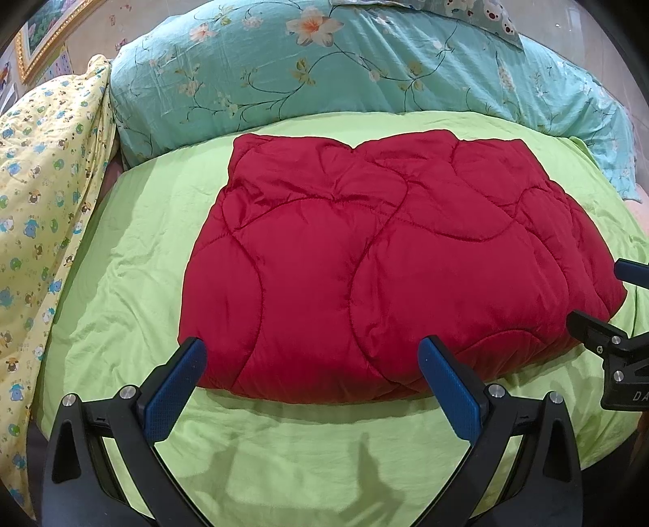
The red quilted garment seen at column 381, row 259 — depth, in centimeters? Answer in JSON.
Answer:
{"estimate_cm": 17}
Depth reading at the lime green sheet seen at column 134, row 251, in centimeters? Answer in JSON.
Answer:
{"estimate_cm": 35}
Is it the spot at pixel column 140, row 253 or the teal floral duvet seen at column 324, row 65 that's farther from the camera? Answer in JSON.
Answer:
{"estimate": "teal floral duvet seen at column 324, row 65"}
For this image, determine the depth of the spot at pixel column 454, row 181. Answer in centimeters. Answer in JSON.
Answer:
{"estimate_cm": 21}
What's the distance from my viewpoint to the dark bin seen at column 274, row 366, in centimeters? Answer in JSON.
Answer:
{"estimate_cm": null}
